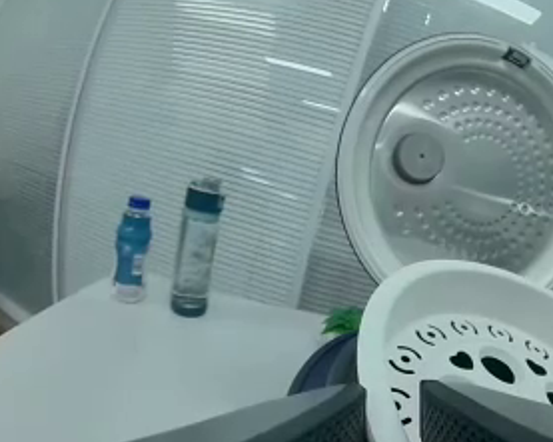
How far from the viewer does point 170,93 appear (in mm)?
953

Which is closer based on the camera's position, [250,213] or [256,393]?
[256,393]

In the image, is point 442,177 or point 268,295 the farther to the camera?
point 268,295

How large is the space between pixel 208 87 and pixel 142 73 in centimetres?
24.8

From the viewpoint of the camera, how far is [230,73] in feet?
2.971

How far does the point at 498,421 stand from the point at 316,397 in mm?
57

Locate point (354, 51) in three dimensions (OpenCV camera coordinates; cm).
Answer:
(19.8, -50.4, 81.6)

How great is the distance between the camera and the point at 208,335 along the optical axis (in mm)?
565

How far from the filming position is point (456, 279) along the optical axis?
0.476 ft

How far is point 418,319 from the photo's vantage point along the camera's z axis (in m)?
0.141

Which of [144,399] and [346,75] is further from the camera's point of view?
[346,75]

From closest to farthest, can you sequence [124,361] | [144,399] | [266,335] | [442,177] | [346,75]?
[442,177] → [144,399] → [124,361] → [266,335] → [346,75]

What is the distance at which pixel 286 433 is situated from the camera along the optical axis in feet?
0.224

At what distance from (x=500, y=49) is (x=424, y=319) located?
0.870 feet

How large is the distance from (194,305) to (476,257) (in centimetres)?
54.8

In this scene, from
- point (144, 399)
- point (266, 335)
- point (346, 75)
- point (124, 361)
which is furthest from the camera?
point (346, 75)

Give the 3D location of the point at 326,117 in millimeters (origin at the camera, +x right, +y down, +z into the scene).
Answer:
(130, -299, 851)

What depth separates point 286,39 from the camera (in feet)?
2.821

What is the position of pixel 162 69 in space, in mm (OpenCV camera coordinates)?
(-381, -468, 955)

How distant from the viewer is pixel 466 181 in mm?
259

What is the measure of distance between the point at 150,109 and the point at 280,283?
26.45 inches

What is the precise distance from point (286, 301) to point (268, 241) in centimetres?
18.9

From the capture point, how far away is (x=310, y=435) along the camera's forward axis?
0.226 ft
